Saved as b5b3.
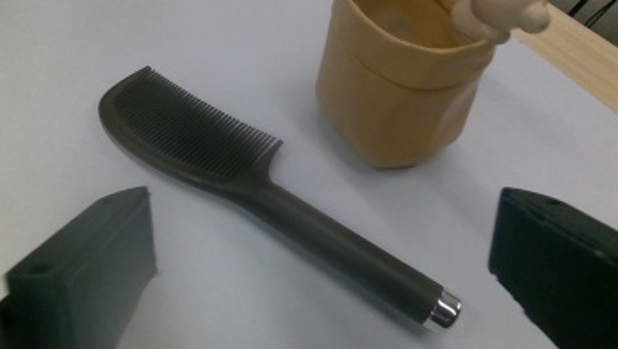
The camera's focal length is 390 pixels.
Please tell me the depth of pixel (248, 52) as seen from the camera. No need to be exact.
roughly 26 centimeters

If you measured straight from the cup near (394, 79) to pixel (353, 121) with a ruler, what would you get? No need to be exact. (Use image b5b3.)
roughly 4 centimeters

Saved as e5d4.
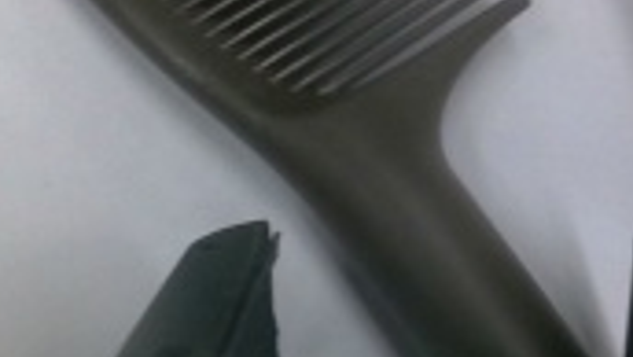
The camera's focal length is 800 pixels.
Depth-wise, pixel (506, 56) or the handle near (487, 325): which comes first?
the handle near (487, 325)

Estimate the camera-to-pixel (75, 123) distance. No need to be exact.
roughly 12 centimeters

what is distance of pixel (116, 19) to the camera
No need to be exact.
roughly 12 centimeters

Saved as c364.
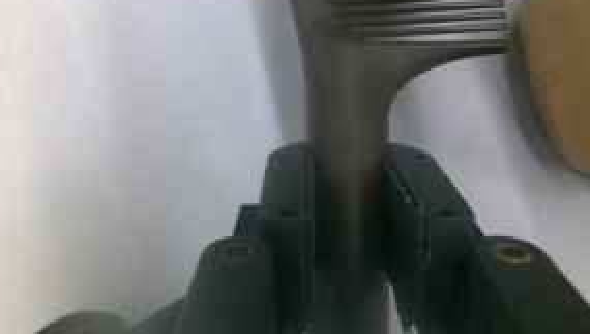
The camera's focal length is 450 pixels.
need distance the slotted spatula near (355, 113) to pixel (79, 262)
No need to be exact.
roughly 10 centimeters

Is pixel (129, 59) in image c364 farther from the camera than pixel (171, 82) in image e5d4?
yes

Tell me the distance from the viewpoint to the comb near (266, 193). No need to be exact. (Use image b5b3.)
roughly 19 centimeters

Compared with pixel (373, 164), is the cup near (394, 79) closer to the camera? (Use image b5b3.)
yes

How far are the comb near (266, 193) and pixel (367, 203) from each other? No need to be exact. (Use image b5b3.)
roughly 5 centimeters

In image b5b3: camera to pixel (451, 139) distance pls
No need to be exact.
roughly 21 centimeters

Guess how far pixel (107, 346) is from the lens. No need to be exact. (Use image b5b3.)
roughly 7 centimeters

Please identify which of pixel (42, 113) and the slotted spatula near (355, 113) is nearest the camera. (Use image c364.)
the slotted spatula near (355, 113)

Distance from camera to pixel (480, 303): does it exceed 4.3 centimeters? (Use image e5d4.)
yes

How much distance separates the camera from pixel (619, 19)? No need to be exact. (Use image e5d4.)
roughly 13 centimeters

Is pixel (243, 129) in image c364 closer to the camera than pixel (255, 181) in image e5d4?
no

